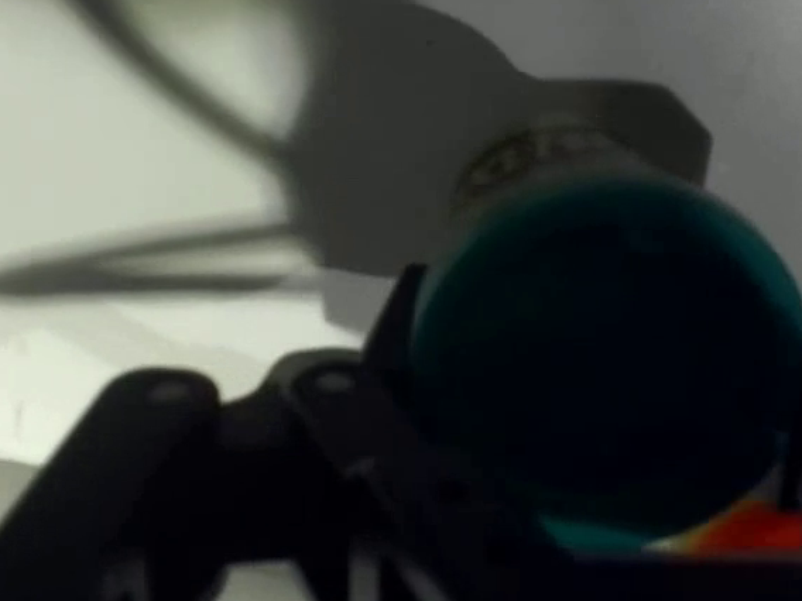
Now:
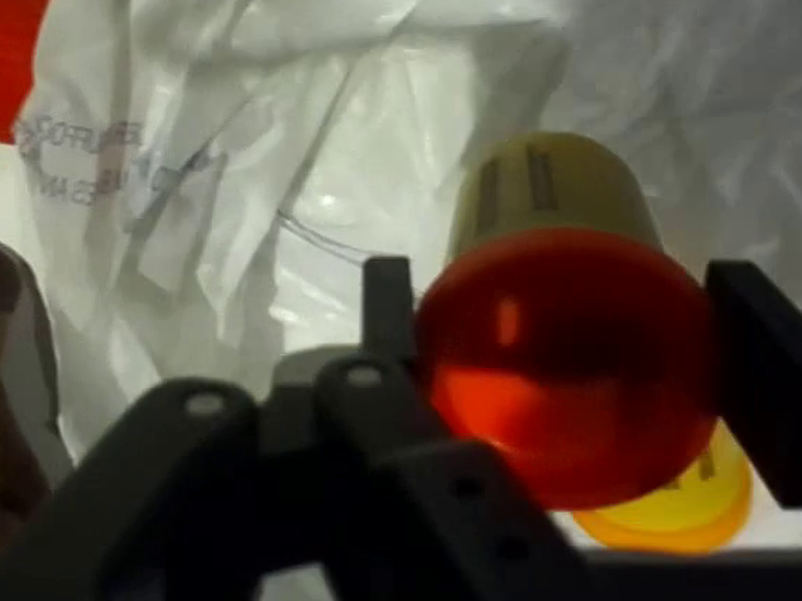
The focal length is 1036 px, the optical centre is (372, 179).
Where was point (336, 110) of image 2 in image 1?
out of view
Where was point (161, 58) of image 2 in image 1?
out of view
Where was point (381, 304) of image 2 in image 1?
on the gripper
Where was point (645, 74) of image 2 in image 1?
out of view
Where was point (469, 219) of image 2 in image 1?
moved
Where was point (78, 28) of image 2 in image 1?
out of view
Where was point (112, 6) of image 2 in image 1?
out of view
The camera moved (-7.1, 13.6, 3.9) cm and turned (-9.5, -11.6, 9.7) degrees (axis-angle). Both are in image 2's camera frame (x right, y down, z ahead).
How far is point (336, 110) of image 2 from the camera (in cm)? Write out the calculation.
Match in image 1: out of view, so can't triangulate
Estimated depth ≈ 25.5 cm
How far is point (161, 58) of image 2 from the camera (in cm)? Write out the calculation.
Match in image 1: out of view, so can't triangulate
Estimated depth ≈ 22.2 cm
